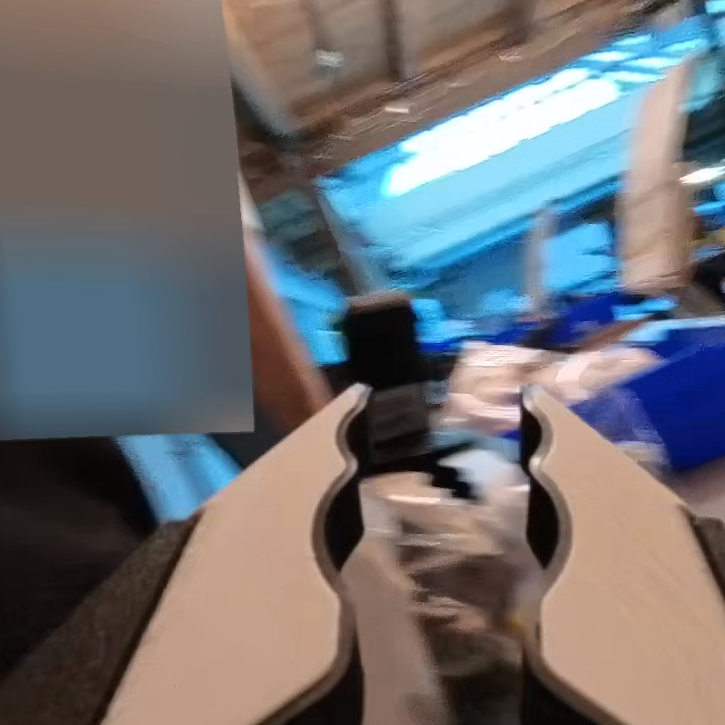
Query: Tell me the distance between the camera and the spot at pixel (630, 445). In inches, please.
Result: The picture puts the spot at pixel (630, 445) at a depth of 17 inches.
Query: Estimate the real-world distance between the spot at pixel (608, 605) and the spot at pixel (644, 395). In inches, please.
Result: The distance from the spot at pixel (608, 605) to the spot at pixel (644, 395) is 19 inches.
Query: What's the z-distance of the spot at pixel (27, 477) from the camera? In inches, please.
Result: The spot at pixel (27, 477) sits 12 inches from the camera.
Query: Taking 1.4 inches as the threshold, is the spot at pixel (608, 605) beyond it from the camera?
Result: yes
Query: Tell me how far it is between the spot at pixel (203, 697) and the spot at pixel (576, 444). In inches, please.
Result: As the crow flies, the spot at pixel (203, 697) to the spot at pixel (576, 444) is 3 inches.
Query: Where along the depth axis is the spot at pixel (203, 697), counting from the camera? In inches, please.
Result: From the lens, the spot at pixel (203, 697) is about 3 inches away.
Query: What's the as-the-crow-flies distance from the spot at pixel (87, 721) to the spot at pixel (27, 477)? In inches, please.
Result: The 3D distance between the spot at pixel (87, 721) and the spot at pixel (27, 477) comes to 10 inches.
